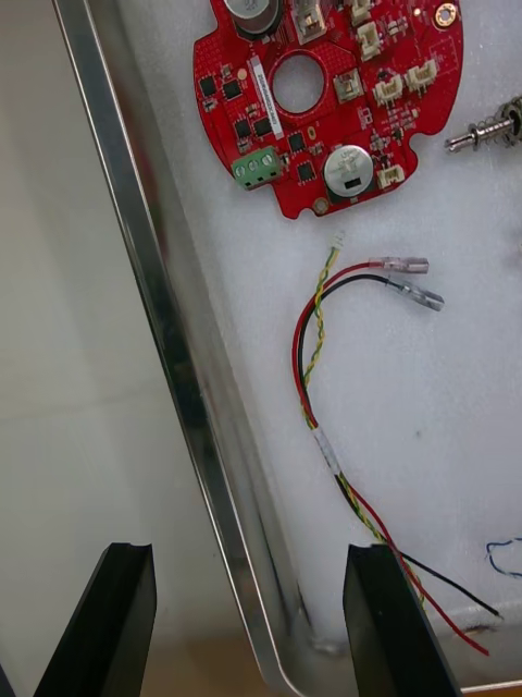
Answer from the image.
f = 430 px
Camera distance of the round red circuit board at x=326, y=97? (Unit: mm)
148
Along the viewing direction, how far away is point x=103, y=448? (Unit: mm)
201
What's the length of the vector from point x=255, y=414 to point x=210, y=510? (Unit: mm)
43
